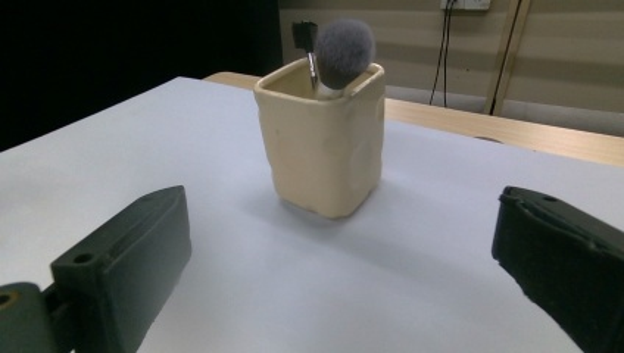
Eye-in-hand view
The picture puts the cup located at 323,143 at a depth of 0.215m.
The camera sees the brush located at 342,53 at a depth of 0.170m.
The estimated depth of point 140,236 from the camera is 0.066m.
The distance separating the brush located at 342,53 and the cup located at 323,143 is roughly 0.063m.
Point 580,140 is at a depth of 0.361m.
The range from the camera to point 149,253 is 0.069m.
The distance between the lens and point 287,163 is 0.250m.
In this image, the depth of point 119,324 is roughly 0.060m.
